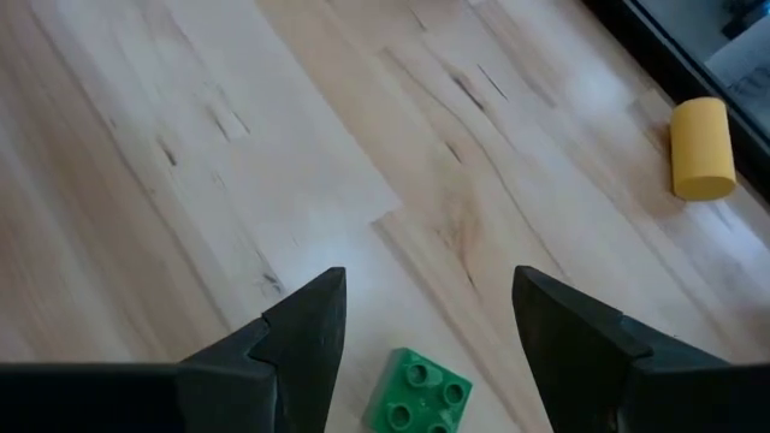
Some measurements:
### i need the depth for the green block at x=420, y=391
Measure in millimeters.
It's about 151 mm away.

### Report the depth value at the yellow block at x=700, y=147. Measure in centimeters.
It's 23.6 cm away.

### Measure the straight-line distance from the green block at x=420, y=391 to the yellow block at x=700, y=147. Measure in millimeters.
Estimated: 226 mm.

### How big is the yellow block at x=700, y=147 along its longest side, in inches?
It's 2.6 in long.

